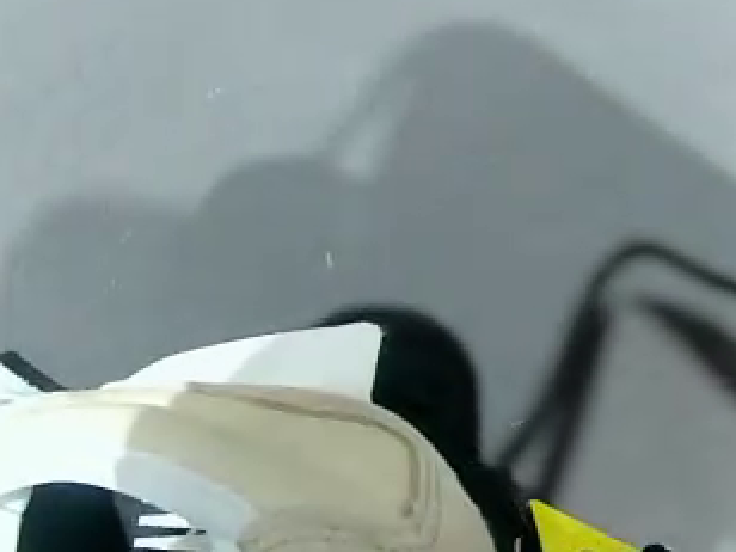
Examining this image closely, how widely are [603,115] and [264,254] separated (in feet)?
0.477

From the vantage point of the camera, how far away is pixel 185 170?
18.1 centimetres

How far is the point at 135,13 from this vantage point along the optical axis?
0.626ft

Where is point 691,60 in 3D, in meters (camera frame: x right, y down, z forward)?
(0.150, -0.111, 0.195)

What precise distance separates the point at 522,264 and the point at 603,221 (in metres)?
0.039

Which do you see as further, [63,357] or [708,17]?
[708,17]

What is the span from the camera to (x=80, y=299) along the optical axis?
17.3cm

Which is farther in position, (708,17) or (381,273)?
(708,17)

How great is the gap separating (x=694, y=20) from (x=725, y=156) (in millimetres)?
81

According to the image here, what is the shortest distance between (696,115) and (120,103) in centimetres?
25.2

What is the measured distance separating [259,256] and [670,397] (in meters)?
0.167

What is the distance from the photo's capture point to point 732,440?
0.556ft

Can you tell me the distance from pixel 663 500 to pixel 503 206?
5.38 inches

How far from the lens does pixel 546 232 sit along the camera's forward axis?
18.0cm

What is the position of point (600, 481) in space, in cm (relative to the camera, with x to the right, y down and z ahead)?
(8.6, 7.9, 16.7)

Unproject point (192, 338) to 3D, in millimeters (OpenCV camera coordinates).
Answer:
(-63, 20, 172)

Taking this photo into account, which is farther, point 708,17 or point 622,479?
point 708,17

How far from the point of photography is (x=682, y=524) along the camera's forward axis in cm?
16.4

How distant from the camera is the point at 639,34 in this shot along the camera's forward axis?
0.196m

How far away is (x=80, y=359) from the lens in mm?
170

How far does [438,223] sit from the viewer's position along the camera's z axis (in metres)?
0.180
